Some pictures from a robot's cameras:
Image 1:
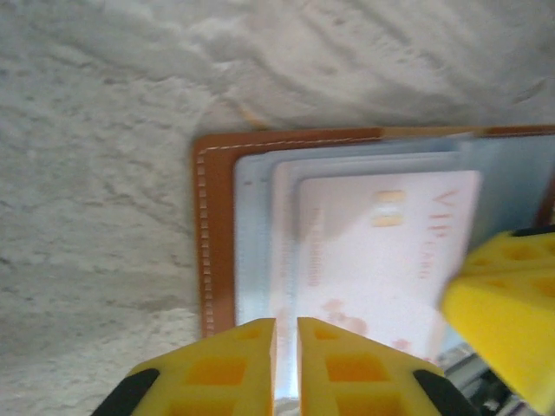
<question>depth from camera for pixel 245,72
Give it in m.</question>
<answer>approximately 0.08 metres</answer>
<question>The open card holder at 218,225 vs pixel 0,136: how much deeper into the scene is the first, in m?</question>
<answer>approximately 0.03 metres</answer>
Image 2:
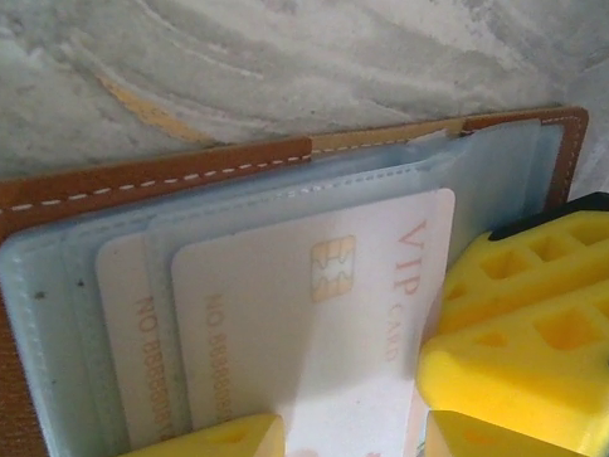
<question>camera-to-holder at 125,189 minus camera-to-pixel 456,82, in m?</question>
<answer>approximately -0.04 metres</answer>
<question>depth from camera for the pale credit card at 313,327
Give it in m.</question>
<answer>approximately 0.09 metres</answer>
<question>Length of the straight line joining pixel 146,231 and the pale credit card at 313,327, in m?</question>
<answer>approximately 0.04 metres</answer>
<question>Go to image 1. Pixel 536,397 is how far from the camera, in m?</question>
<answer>approximately 0.10 metres</answer>
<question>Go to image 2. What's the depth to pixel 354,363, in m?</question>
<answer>approximately 0.10 metres</answer>
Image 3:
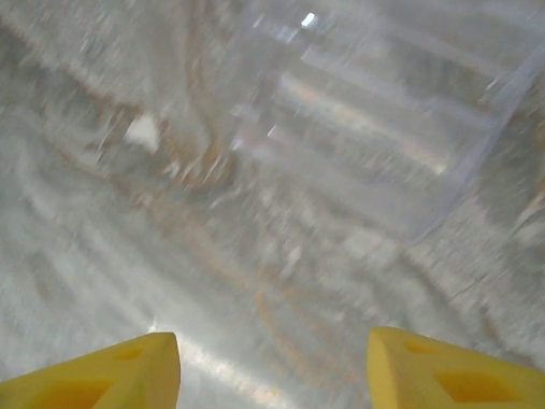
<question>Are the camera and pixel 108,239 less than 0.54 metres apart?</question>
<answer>yes</answer>
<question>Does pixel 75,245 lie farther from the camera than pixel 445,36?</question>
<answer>yes</answer>
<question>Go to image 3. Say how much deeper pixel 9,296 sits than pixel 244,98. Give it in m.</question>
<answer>approximately 0.04 metres</answer>
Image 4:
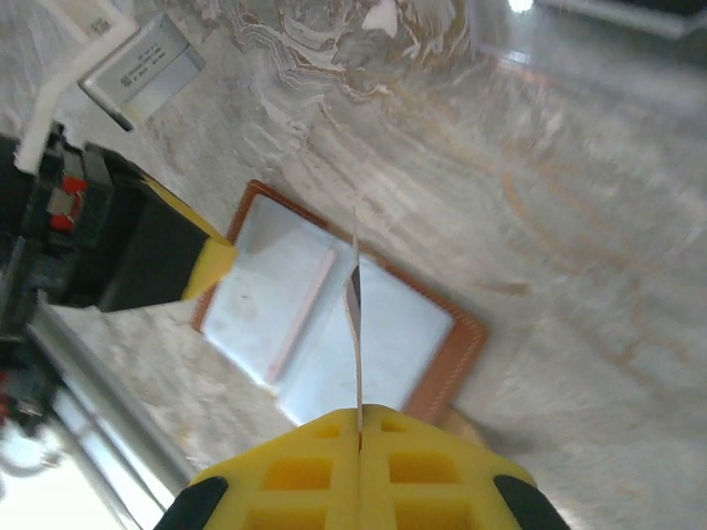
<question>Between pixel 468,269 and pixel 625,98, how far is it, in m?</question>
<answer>approximately 0.09 metres</answer>
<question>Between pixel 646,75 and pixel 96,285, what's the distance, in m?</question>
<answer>approximately 0.24 metres</answer>
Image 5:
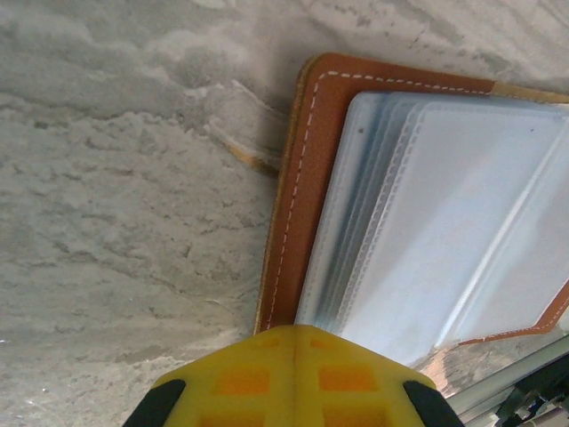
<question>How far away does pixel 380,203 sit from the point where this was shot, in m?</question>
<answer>approximately 0.07 metres</answer>
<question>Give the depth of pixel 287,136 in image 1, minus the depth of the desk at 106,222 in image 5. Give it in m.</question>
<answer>0.03 metres</answer>
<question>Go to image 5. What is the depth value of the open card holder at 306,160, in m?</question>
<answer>approximately 0.07 metres</answer>
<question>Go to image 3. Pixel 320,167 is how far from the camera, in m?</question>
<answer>approximately 0.20 metres</answer>
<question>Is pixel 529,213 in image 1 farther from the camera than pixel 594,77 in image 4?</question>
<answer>no</answer>
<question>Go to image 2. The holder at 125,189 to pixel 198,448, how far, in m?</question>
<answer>approximately 0.04 metres</answer>
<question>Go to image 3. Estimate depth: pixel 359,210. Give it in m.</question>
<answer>approximately 0.20 metres</answer>
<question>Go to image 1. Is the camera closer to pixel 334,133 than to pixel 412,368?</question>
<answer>no</answer>
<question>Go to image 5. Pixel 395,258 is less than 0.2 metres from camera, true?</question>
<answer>yes</answer>
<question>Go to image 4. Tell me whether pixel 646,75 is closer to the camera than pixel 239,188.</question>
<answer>yes</answer>
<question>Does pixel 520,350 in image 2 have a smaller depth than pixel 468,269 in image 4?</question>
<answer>yes</answer>
